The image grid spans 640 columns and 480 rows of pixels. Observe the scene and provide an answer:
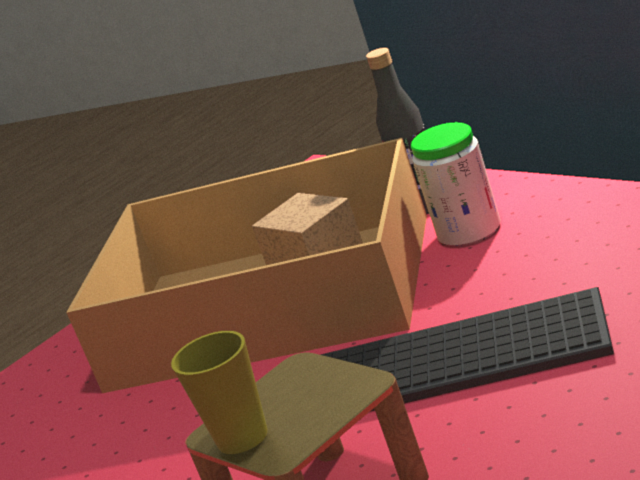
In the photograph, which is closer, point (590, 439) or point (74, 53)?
point (590, 439)

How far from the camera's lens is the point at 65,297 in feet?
14.992

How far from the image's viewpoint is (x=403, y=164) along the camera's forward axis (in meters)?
1.886

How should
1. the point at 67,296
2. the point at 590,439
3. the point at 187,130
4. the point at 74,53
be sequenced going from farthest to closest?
1. the point at 74,53
2. the point at 187,130
3. the point at 67,296
4. the point at 590,439

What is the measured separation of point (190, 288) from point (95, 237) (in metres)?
3.292

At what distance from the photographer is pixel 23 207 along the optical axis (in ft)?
17.901

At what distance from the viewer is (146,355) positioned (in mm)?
1768

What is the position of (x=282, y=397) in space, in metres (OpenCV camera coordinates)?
(-0.037, 0.154, 1.414)

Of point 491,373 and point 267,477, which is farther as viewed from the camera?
point 491,373

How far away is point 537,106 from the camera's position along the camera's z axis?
2.182m

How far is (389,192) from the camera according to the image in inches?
69.65

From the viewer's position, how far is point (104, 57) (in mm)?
6172

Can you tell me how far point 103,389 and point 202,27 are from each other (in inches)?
167.94

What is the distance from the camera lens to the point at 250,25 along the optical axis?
5843 millimetres

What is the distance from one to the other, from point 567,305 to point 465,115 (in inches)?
29.56

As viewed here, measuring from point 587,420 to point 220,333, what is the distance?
37.5 centimetres

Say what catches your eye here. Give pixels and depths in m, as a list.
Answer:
- jar [455,184]: 1.805 m
- box [306,228]: 1.820 m

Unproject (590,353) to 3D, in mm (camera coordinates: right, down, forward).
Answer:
(284, 119, 1516)
